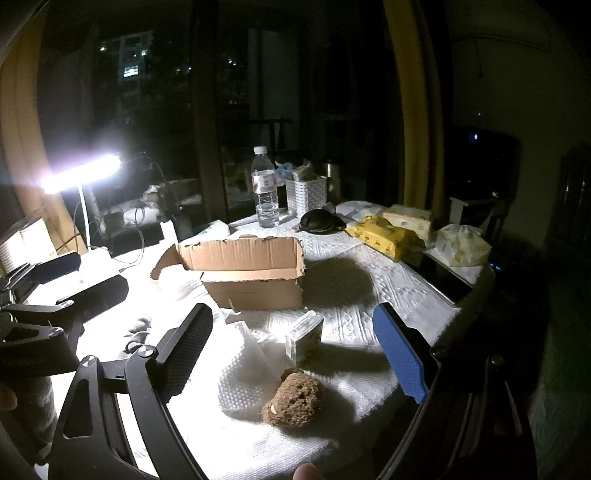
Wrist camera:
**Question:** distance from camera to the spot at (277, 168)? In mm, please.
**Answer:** The camera is 699 mm from the spot at (277, 168).

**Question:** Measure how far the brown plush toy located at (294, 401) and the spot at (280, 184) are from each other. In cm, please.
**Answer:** My estimate is 64.6 cm.

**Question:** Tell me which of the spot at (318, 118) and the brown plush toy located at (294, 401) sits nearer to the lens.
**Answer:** The closer one is the brown plush toy located at (294, 401).

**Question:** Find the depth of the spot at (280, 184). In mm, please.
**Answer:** Its depth is about 732 mm.

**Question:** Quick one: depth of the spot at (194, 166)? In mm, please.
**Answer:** The depth is 607 mm.

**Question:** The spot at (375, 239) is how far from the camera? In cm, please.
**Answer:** It's 47.1 cm away.

